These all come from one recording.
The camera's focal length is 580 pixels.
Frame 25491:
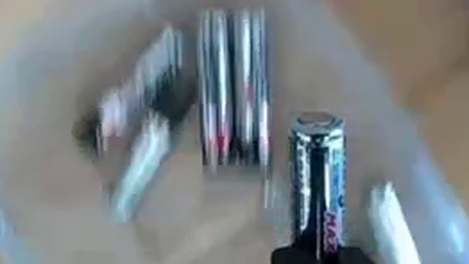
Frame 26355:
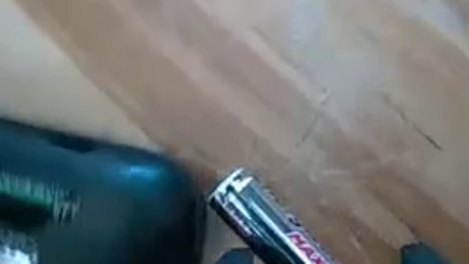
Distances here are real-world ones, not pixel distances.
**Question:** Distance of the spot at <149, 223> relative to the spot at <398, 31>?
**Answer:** 49 millimetres

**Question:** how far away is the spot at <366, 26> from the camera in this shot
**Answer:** 89 millimetres

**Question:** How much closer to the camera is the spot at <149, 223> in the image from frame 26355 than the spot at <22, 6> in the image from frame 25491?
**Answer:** 80 millimetres

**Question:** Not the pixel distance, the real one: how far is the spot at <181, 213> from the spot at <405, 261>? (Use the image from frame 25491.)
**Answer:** 72 millimetres

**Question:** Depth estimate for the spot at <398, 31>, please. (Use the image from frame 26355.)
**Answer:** 87 millimetres

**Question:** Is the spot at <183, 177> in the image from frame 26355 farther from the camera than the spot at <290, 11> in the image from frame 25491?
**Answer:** No

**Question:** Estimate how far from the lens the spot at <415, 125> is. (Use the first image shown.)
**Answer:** 169 millimetres

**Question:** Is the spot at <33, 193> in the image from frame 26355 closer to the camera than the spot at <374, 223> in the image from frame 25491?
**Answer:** Yes

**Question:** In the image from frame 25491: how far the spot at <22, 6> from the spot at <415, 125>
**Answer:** 119 millimetres

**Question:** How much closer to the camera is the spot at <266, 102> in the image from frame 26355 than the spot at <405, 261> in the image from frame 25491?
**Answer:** 82 millimetres

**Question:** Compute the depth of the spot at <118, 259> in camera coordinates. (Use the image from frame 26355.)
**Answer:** 95 millimetres

